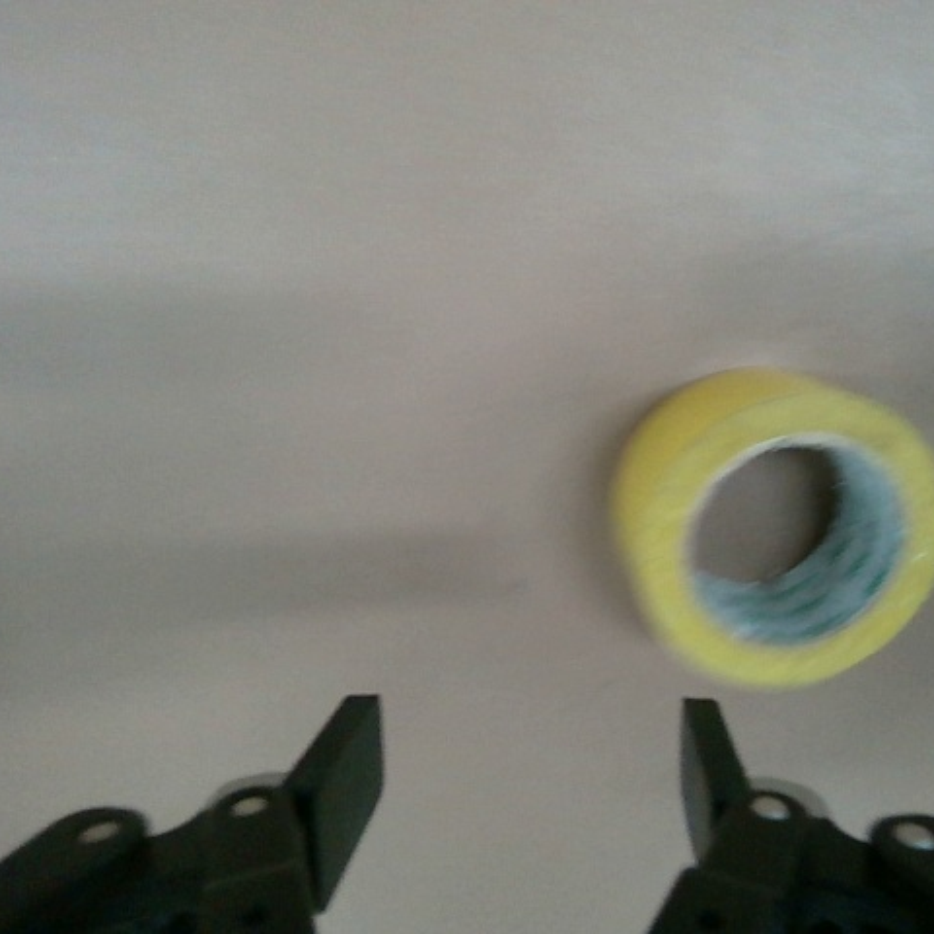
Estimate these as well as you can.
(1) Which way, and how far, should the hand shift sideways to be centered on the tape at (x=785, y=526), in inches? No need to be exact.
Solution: Right: 4 in
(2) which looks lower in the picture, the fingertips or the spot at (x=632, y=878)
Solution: The spot at (x=632, y=878)
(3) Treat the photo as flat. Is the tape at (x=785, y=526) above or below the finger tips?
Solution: Above
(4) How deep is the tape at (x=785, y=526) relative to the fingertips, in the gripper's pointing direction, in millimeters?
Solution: About 142 mm
